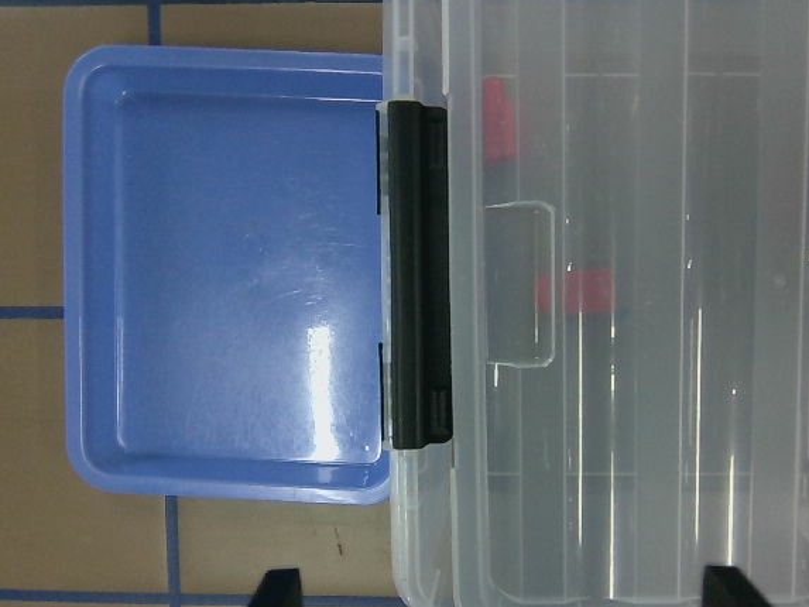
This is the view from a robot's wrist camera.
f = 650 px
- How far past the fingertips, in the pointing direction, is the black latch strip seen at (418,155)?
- 18.3 centimetres
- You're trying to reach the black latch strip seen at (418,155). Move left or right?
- Left
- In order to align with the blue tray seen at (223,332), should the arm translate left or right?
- Left
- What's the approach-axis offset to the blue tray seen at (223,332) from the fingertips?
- 35.6 centimetres
